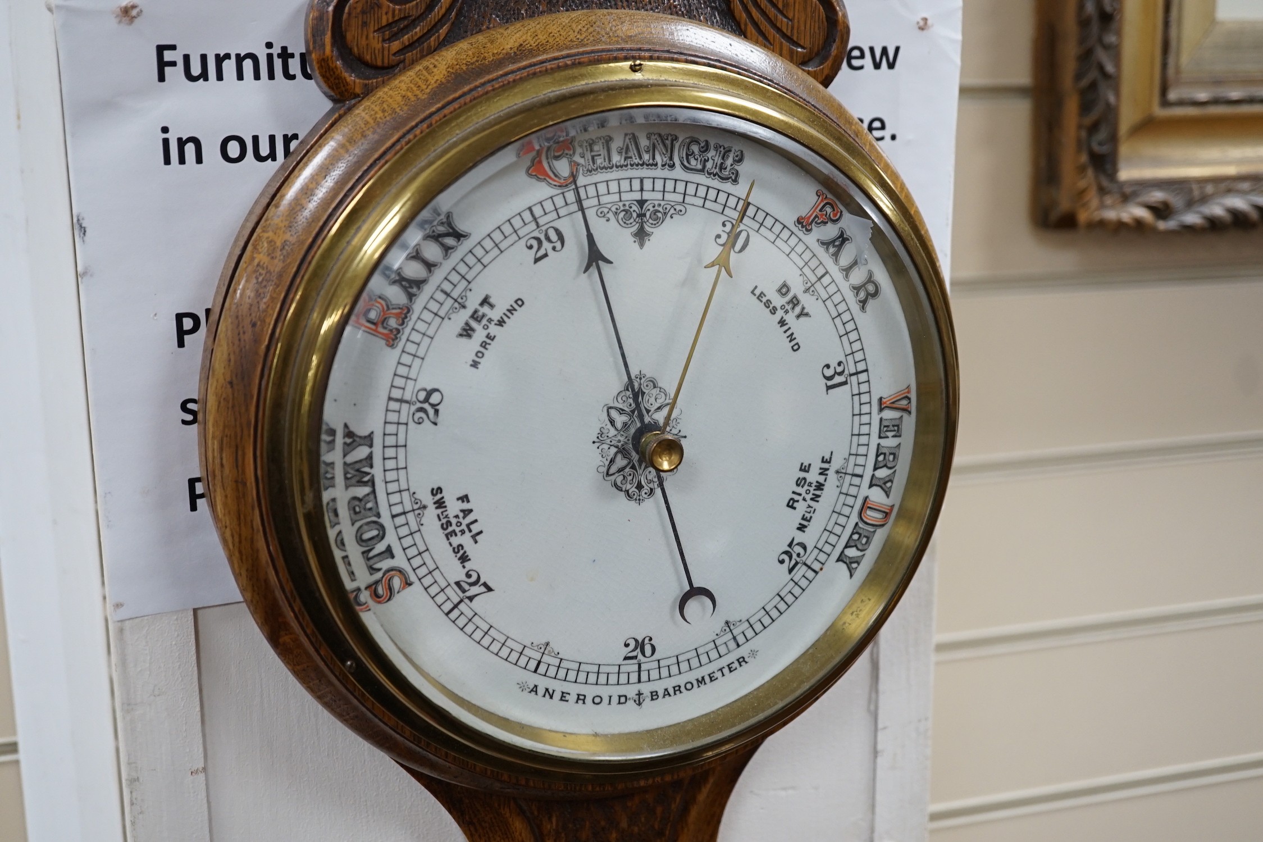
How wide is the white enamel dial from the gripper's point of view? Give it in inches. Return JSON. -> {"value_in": 8.0}
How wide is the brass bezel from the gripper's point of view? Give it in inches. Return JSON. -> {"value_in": 8.4}
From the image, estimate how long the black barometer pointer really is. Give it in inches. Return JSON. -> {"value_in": 5.4}
